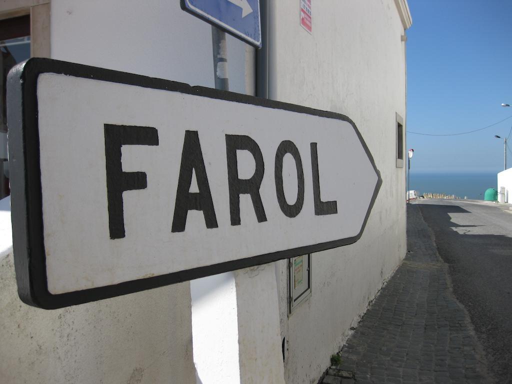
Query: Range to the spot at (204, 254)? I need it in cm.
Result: 142.3
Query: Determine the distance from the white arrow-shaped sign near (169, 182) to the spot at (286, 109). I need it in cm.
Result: 40.4
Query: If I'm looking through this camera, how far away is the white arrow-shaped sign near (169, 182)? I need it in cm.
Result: 138.0
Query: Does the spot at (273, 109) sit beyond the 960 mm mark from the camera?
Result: Yep.
